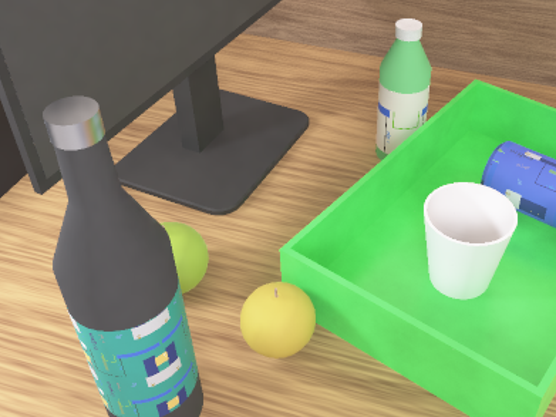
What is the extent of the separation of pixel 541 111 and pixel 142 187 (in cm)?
48.1

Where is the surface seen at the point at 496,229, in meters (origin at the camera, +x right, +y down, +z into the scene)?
(0.218, 0.022, 0.656)

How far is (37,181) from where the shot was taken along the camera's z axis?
612 millimetres

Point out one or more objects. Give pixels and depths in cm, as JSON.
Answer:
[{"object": "bottle", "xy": [121, 288], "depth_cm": 45.2}, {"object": "jar", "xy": [546, 188], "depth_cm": 69.0}, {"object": "cup", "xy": [468, 224], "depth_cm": 68.0}]

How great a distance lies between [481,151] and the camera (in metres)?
0.837

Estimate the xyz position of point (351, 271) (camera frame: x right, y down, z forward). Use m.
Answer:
(0.077, 0.065, 0.700)

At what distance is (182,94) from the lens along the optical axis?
2.627ft

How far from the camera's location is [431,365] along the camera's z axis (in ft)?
1.862

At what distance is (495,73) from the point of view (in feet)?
3.309

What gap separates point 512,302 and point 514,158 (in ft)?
0.533

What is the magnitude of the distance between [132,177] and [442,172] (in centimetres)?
36.8

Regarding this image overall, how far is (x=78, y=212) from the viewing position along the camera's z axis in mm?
436

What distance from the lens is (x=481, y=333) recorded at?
0.629m

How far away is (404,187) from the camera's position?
0.779 meters

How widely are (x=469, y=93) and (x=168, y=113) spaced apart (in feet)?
1.320
